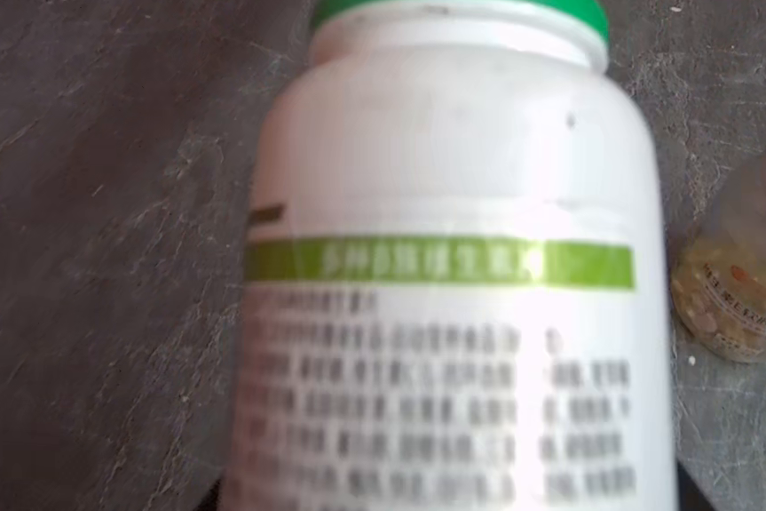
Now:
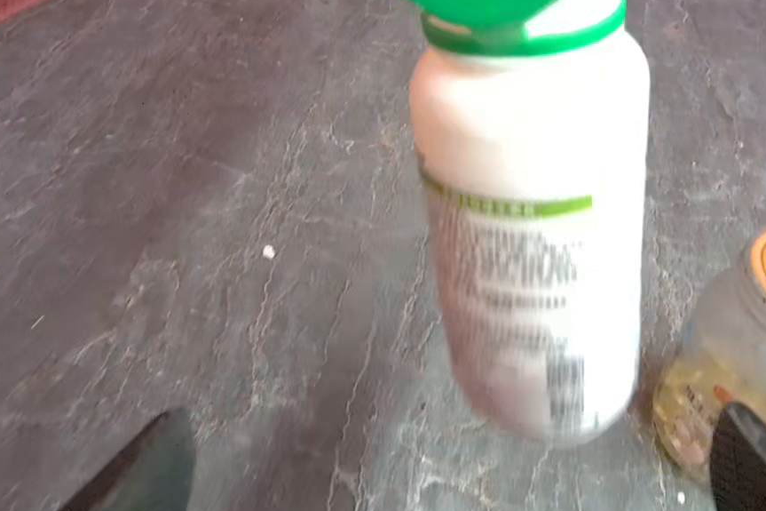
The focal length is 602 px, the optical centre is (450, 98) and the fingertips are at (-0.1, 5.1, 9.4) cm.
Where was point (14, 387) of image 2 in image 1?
[82, 247]
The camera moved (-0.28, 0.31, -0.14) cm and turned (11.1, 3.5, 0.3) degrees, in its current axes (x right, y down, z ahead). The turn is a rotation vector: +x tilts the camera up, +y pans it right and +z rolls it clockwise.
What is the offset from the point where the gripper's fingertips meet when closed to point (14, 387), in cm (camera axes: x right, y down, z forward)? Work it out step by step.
Match in image 1: (82, 247)
Lens distortion: small, but non-square pixels can throw off triangulation
Depth ~ 23.9 cm
Right of the camera ~ -17.4 cm
Down from the camera ~ 10.8 cm
From the fingertips = (right, down, depth) - fingertips = (-17.4, 10.8, 23.9) - (-0.1, 5.1, 9.4) = (-17.3, 5.7, 14.5) cm
Is that point where the fingertips would close? no
